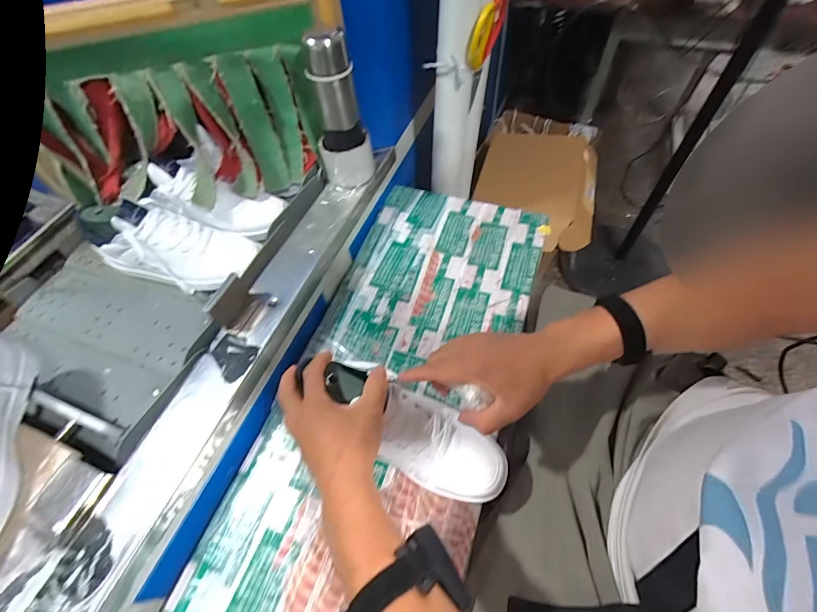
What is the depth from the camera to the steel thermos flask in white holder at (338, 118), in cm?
62.3
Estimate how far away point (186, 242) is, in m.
0.565
